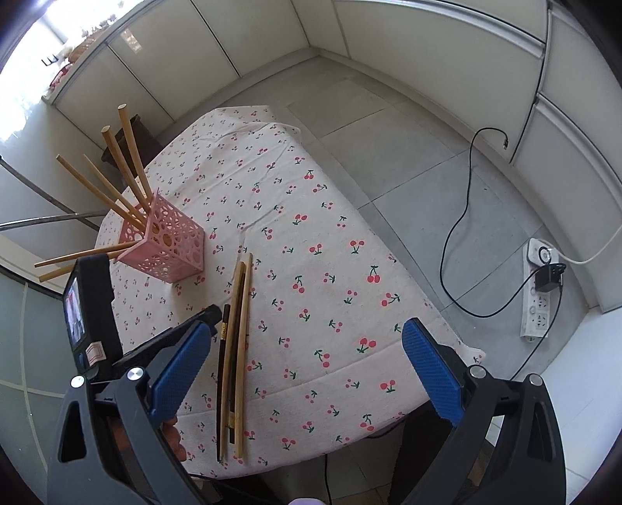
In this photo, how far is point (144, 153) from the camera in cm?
79.2

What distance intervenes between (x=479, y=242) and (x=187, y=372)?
0.56 m

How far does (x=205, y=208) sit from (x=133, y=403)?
0.33 m

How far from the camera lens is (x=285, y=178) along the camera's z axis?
12.05 inches

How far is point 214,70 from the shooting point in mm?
830

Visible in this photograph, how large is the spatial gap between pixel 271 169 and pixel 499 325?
1.713 ft

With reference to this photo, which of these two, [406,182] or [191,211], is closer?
[191,211]

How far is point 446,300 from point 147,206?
20.54 inches

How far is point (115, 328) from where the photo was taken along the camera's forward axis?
0.12 meters

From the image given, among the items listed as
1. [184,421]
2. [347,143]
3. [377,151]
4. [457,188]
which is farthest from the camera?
[347,143]

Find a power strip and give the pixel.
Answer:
[540,295]

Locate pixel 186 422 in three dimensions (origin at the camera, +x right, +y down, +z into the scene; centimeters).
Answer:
(-15.4, 21.2, 22.2)

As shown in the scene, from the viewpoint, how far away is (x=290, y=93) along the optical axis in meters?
0.86

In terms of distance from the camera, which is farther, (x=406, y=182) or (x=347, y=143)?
(x=347, y=143)

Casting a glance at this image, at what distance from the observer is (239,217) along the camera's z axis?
30.6 centimetres

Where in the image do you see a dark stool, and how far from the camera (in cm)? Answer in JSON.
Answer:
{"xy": [146, 141], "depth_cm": 78.4}

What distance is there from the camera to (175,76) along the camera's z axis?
0.76 meters

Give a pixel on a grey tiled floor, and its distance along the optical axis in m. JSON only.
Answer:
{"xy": [408, 155], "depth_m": 0.570}

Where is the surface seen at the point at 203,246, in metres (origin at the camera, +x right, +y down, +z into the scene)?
(-0.142, -0.015, 0.310)

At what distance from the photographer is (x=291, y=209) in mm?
284
